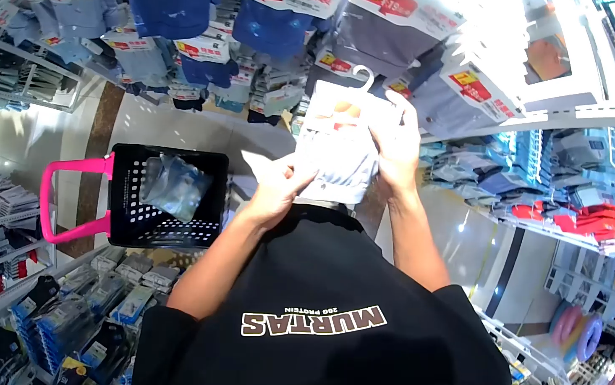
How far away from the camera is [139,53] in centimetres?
43.5

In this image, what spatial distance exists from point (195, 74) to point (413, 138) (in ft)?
1.579

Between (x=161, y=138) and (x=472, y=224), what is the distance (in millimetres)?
2522

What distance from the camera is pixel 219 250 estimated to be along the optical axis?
0.366 meters

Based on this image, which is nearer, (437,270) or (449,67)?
(449,67)

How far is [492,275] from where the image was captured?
2.151 metres

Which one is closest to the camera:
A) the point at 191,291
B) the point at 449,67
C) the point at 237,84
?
the point at 449,67

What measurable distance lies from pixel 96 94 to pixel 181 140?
97.2 cm

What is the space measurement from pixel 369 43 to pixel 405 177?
186mm

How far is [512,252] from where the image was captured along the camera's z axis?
2220 millimetres

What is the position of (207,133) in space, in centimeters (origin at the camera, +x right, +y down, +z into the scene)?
(-61.3, -37.9, 148.6)

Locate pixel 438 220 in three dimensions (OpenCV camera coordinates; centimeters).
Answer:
(99.1, 18.9, 175.3)

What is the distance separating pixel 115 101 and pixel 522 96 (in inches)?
82.98

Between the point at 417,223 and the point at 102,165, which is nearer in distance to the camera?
the point at 417,223

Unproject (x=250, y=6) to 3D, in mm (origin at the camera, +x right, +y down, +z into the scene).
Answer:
(-72, -247, 267)

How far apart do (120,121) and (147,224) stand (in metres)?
0.920

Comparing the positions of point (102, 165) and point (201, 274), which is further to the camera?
point (102, 165)

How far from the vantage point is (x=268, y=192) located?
0.364 metres

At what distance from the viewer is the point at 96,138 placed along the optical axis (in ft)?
4.593

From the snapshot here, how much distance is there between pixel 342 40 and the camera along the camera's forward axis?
11.60 inches

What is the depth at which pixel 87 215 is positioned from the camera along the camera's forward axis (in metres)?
1.420

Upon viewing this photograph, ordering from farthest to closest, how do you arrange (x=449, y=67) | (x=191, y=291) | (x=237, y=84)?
(x=237, y=84)
(x=191, y=291)
(x=449, y=67)

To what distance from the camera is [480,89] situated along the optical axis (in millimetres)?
268
